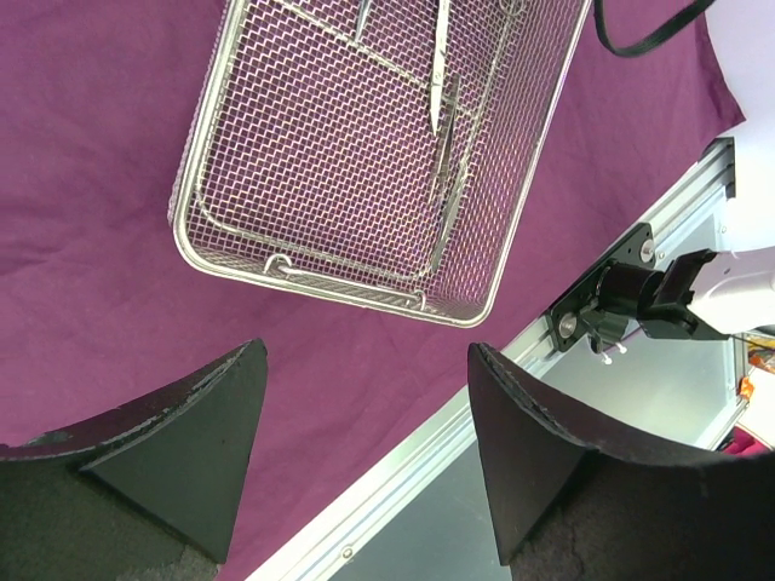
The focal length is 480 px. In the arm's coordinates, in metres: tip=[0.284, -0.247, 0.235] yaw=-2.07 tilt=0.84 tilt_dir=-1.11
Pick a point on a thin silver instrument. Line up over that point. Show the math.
Thin silver instrument: pixel (442, 21)
Spot straight below the gripper: (239, 274)
Gap right in the picture ≈ 0.187 m
Gap up in the picture ≈ 0.179 m
Picture right, in the arm's axes = (cos(yaw), sin(yaw)) = (cos(-2.07), sin(-2.07)) = (-0.479, -0.878)
Picture up, in the arm's axes = (-sin(yaw), cos(yaw)) = (0.878, -0.479)
Move = gap right × picture right + gap up × picture up = 0.187 × (-0.479, -0.878) + 0.179 × (0.878, -0.479) = (0.068, -0.250) m
Goal = tip + move = (0.284, -0.247) + (0.068, -0.250) = (0.352, -0.497) m
Distance to move = √(0.068² + (-0.250)²) = 0.259 m
Lined up before moving (within 0.02 m)? 0.259 ≥ 0.02, so no
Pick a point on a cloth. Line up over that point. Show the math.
Cloth: pixel (109, 317)
Spot straight below the gripper: (239, 274)
Gap right in the picture ≈ -0.067 m
Gap up in the picture ≈ -0.032 m
Picture right, in the arm's axes = (cos(yaw), sin(yaw)) = (cos(-2.07), sin(-2.07)) = (-0.479, -0.878)
Picture up, in the arm's axes = (-sin(yaw), cos(yaw)) = (0.878, -0.479)
Move = gap right × picture right + gap up × picture up = -0.067 × (-0.479, -0.878) + (-0.032) × (0.878, -0.479) = (0.004, 0.074) m
Goal = tip + move = (0.284, -0.247) + (0.004, 0.074) = (0.288, -0.173) m
Distance to move = √(0.004² + 0.074²) = 0.074 m
Lined up before moving (within 0.02 m)? 0.074 ≥ 0.02, so no
